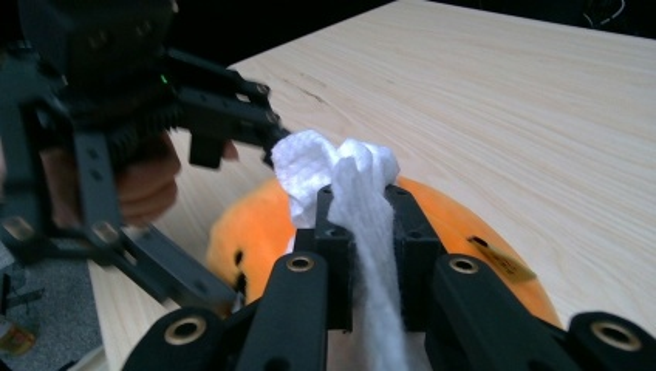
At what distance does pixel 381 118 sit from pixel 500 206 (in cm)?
15.0

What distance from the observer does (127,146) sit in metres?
0.14

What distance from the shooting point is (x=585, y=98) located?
1.051 ft

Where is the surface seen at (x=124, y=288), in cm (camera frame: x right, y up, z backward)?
(-14.1, -7.2, -23.3)

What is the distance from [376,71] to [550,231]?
280mm

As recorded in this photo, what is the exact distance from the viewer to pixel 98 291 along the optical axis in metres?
0.23

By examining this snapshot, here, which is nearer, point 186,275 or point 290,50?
point 186,275

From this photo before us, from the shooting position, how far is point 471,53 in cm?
42.4

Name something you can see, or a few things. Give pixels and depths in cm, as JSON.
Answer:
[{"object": "white tissue", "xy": [364, 209], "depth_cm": 8.4}]

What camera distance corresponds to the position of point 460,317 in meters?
0.06

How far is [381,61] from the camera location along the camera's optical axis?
0.44 meters

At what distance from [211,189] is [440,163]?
20.0cm

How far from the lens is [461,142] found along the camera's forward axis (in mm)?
298

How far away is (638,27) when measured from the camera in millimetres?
1397

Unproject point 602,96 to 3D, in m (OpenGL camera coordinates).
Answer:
(0.263, 0.085, -0.319)

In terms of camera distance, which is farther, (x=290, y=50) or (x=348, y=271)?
(x=290, y=50)

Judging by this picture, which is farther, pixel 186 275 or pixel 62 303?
pixel 62 303

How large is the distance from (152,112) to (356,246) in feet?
0.41
